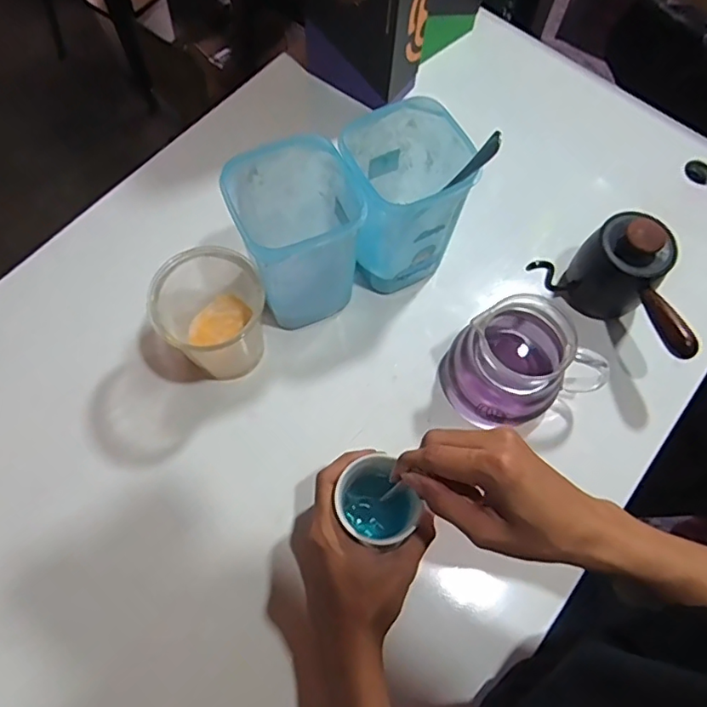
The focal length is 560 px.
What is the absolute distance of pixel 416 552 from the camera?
0.40 metres

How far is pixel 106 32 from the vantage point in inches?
61.98

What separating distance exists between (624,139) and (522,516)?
519 millimetres

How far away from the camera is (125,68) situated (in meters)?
1.63

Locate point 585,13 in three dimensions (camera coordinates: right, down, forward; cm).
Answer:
(44.9, -65.7, 108.5)

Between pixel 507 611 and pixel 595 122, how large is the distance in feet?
1.82

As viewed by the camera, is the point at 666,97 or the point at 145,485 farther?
the point at 666,97

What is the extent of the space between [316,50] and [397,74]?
0.10 metres

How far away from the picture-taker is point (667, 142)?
0.62 m

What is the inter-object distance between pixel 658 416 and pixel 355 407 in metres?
0.28

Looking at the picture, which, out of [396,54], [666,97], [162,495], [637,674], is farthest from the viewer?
[666,97]

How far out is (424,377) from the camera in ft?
1.71

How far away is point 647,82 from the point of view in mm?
1102

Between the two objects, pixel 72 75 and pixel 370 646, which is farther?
pixel 72 75

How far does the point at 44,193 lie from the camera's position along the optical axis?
5.965ft

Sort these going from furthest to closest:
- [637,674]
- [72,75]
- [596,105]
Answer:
1. [72,75]
2. [596,105]
3. [637,674]

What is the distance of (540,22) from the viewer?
1147 mm

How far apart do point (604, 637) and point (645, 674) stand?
0.07 metres

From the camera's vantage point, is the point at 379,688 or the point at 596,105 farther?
the point at 596,105

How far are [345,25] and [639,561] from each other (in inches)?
21.21

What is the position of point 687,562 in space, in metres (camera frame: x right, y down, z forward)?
(0.205, 0.129, 0.338)

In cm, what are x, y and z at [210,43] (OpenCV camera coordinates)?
(-39.2, -84.8, 155.3)

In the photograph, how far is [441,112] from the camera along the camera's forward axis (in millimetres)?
452
